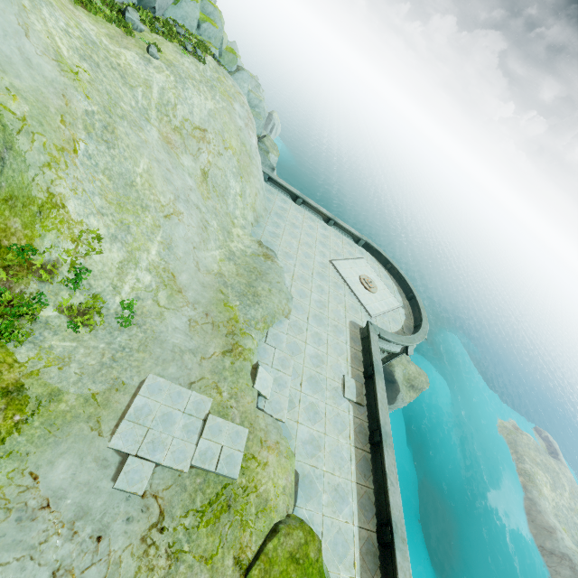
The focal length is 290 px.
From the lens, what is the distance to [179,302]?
1230cm

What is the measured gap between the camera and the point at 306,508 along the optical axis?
10680 millimetres

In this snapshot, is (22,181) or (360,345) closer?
(22,181)

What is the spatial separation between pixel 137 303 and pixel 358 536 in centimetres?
1229

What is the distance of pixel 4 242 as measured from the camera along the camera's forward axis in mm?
8516

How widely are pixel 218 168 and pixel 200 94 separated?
164 inches

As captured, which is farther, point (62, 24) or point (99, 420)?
point (62, 24)

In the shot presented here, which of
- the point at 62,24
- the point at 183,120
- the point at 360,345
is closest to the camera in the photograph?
the point at 62,24

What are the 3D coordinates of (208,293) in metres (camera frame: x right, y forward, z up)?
(-3.80, 13.59, -0.23)

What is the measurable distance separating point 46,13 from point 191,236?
8837mm

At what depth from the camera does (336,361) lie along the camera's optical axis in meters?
16.5

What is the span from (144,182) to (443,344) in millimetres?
59904

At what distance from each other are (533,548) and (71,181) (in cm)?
5154

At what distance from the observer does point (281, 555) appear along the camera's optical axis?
864 cm

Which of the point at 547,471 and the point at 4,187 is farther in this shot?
the point at 547,471

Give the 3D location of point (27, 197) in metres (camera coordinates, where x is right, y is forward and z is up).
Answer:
(-7.73, 8.55, 2.71)

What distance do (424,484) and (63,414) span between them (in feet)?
131

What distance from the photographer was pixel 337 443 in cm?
1313

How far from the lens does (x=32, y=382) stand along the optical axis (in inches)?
311

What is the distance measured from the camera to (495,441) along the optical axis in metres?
41.5

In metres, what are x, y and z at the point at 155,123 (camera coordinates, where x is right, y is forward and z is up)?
(-6.54, 14.18, 8.13)

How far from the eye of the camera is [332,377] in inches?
612

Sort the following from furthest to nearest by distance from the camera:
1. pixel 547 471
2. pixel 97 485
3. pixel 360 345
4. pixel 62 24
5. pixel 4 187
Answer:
1. pixel 547 471
2. pixel 360 345
3. pixel 62 24
4. pixel 4 187
5. pixel 97 485
